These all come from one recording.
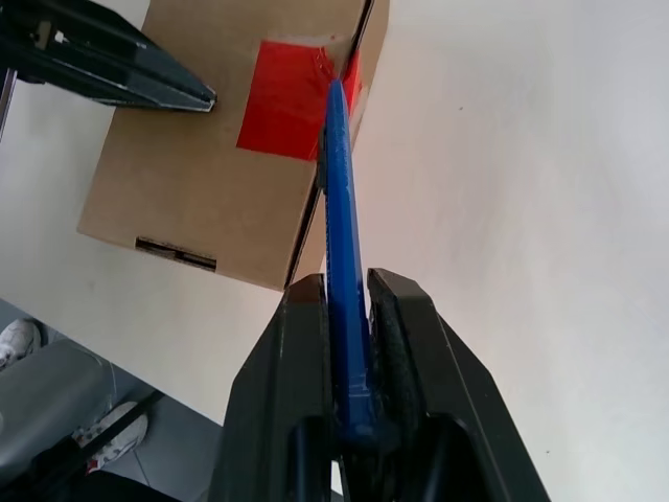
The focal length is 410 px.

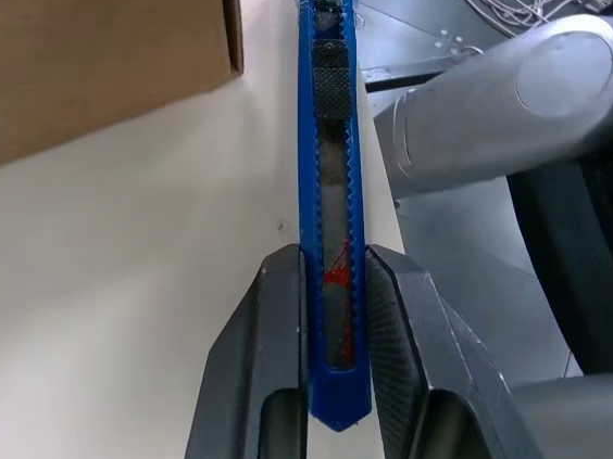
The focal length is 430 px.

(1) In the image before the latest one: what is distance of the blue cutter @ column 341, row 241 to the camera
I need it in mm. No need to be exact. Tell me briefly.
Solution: Somewhere near 86 millimeters.
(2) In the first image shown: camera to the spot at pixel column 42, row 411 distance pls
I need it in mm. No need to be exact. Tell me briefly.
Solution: Somewhere near 423 millimeters.
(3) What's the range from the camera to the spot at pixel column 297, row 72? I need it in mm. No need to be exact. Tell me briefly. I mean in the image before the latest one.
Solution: Somewhere near 157 millimeters.
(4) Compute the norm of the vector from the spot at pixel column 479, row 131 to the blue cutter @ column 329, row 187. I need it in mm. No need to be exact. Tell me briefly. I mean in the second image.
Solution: 234 millimeters or so.
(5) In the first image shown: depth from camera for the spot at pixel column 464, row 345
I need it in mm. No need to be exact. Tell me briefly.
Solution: Estimated at 68 millimeters.
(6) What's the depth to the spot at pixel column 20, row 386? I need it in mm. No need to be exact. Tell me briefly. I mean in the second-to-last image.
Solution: Around 425 millimeters.
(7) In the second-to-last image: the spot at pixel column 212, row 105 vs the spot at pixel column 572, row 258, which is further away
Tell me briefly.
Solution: The spot at pixel column 572, row 258 is more distant.
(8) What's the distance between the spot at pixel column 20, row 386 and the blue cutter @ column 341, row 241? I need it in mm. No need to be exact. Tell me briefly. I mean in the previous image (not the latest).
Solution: It's about 486 millimeters.
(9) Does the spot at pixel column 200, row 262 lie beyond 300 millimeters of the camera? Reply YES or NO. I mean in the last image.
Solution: NO
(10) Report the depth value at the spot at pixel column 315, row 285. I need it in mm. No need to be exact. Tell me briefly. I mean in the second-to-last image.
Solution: Roughly 83 millimeters from the viewpoint.
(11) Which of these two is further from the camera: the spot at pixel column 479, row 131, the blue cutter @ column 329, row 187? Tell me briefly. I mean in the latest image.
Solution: Probably the spot at pixel column 479, row 131.
